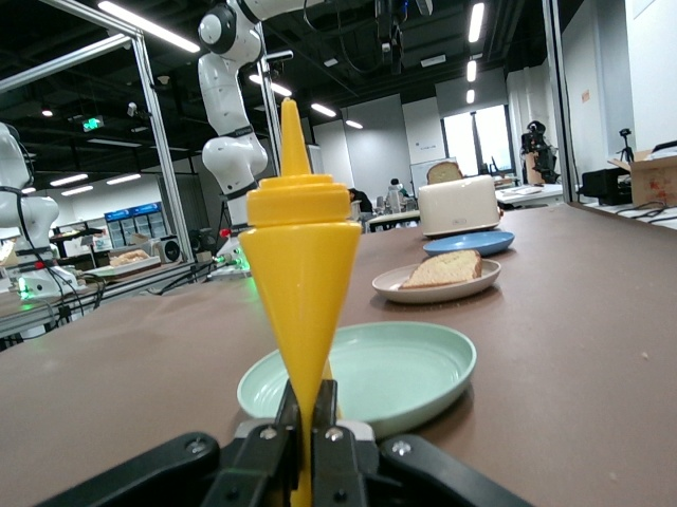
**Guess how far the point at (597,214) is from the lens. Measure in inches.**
It's about 45.1 inches away.

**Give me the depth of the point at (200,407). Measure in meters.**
0.372 meters from the camera.

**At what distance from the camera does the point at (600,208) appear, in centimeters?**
I'd say 130.2 centimeters.

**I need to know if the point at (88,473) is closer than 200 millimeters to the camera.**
no

